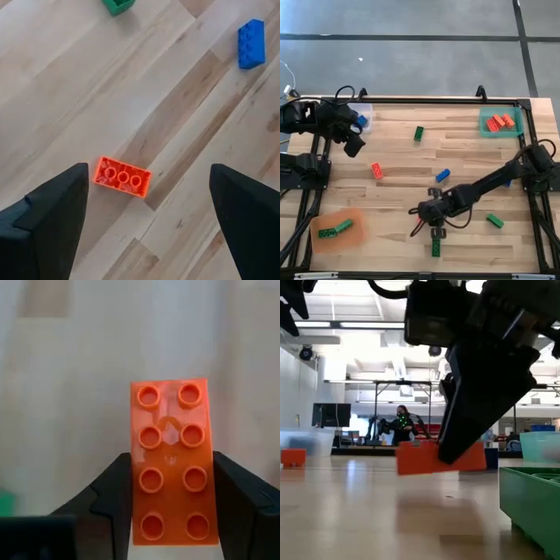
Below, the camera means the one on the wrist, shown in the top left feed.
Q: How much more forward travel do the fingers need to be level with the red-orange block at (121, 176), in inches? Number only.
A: 7.4
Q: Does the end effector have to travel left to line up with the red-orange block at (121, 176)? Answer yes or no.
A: yes
